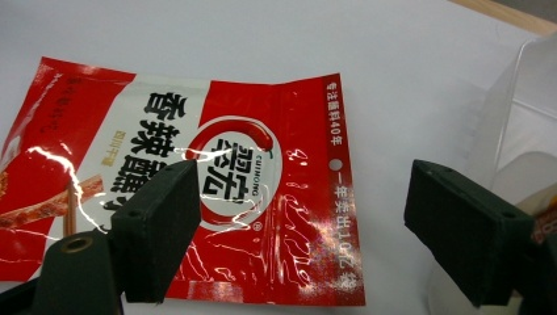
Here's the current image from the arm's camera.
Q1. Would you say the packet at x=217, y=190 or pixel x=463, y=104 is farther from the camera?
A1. pixel x=463, y=104

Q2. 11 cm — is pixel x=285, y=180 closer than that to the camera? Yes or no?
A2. no

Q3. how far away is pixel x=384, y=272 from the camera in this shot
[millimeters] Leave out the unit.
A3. 161

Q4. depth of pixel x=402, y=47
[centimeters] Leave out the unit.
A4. 27.6

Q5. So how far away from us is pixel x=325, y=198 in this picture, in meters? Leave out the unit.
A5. 0.162

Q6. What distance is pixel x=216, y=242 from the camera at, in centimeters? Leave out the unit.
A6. 15.4

